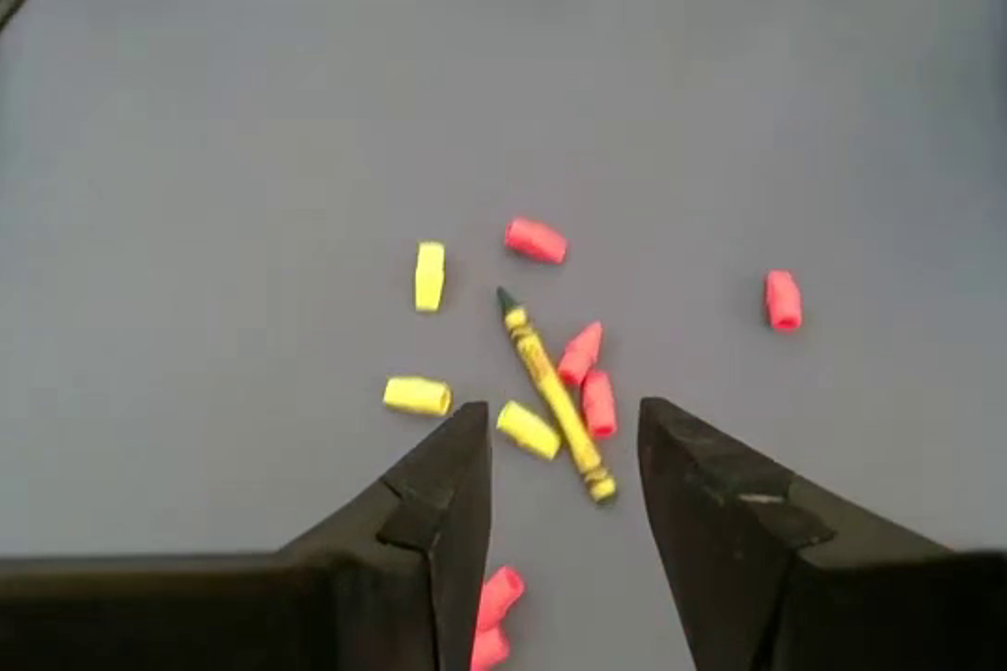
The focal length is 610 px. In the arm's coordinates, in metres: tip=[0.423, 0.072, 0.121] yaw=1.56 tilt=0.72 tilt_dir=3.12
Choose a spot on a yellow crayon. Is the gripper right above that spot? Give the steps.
Yellow crayon: pixel (586, 455)
Going straight down, the gripper lands at: (529, 505)
Gap right in the image ≈ 0.020 m
Gap up in the image ≈ 0.016 m
Image right, in the arm's axes = (cos(yaw), sin(yaw)) = (cos(1.56), sin(1.56)) = (0.011, 1.000)
Image up, in the arm's axes = (-sin(yaw), cos(yaw)) = (-1.000, 0.011)
Move = gap right * image right + gap up * image up = 0.020 * (0.011, 1.000) + 0.016 * (-1.000, 0.011) = (-0.016, 0.020) m
Goal = tip + move = (0.423, 0.072) + (-0.016, 0.020) = (0.407, 0.092) m
Length of the move = sqrt((-0.016)^2 + 0.020^2) = 0.026 m
Lined up (within 0.02 m)? 0.026 >= 0.02, so no
